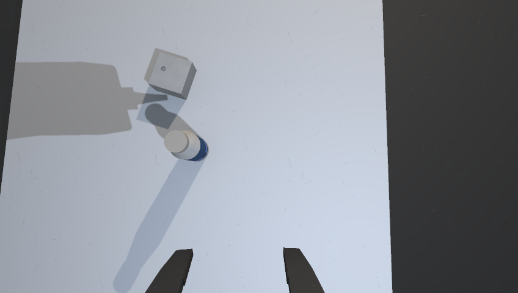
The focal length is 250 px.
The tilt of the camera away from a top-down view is 6 deg.
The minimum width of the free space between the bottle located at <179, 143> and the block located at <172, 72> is 8 centimetres.
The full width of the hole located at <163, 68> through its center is 1 centimetre.
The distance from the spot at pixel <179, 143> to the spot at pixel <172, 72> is 17 centimetres.
